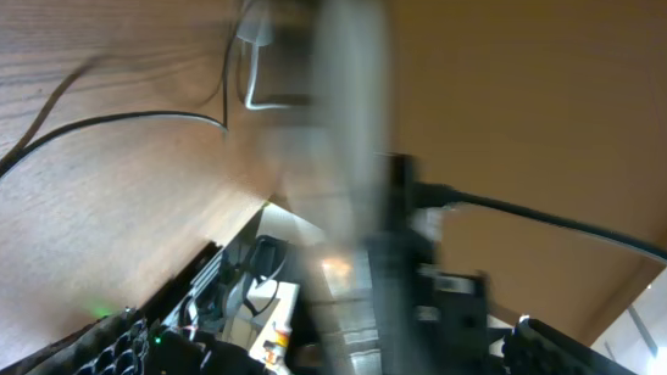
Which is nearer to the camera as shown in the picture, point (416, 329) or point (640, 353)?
point (416, 329)

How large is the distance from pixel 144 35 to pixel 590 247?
0.836 meters

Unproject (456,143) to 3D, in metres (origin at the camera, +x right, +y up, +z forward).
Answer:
(0.240, 0.086, 0.771)

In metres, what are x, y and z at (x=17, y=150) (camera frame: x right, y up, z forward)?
(-0.188, 0.022, 0.234)

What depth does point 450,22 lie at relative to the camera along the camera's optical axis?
0.702m

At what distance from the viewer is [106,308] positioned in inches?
16.02

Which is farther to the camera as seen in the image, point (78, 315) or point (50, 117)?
point (78, 315)

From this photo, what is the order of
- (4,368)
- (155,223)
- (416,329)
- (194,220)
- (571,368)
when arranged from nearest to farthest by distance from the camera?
(571,368) → (416,329) → (4,368) → (155,223) → (194,220)

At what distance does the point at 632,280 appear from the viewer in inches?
30.11

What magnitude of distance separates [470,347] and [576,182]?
2.253ft

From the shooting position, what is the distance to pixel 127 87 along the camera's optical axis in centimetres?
30.4

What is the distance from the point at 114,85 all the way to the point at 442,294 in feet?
0.875

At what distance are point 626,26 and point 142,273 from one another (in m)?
0.805

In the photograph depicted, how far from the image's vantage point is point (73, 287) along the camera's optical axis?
33.9 cm

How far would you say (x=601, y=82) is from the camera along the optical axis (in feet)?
2.211

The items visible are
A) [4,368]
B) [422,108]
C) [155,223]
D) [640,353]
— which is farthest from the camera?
[640,353]

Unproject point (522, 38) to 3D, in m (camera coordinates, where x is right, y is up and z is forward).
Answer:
(0.325, 0.257, 0.682)

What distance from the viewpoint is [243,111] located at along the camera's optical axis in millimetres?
544

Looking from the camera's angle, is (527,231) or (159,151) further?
(527,231)

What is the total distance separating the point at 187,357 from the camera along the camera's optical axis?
0.474 m

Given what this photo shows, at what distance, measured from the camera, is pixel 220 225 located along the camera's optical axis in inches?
25.37

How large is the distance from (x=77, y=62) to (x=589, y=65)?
0.741 metres

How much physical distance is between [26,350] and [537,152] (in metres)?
0.784
